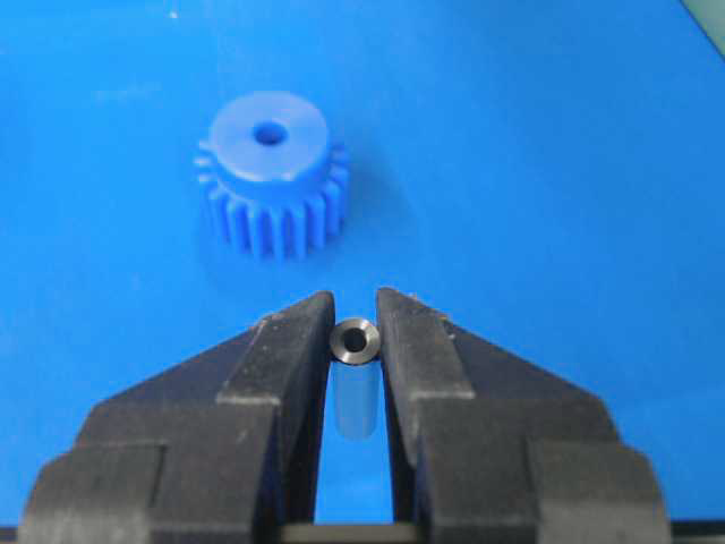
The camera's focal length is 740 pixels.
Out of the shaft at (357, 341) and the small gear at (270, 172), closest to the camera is the shaft.
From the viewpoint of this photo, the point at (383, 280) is 0.311 m away.
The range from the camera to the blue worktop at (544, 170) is 0.351 m.
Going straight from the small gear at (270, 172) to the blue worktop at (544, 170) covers 0.140 m.
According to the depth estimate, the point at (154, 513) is 0.062 m from the camera.
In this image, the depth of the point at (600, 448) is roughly 0.069 m.
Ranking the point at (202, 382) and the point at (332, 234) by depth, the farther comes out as the point at (332, 234).
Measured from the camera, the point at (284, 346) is 0.103 m away.
